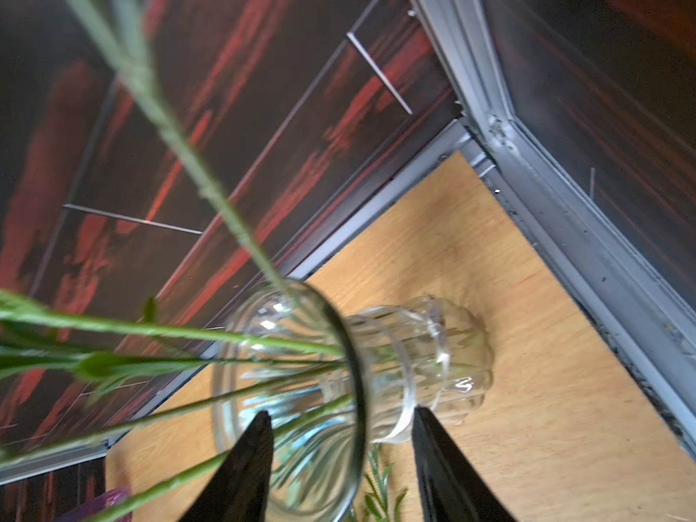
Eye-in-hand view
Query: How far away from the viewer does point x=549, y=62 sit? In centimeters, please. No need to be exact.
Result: 17 cm or so.
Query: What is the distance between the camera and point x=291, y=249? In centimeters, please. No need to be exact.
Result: It's roughly 39 cm from the lens.
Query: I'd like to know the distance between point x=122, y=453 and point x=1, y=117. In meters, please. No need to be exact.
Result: roughly 0.86 m
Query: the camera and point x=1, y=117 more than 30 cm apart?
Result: no
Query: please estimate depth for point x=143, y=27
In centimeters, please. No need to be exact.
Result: Somewhere near 15 cm.
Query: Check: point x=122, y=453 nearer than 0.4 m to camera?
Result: no
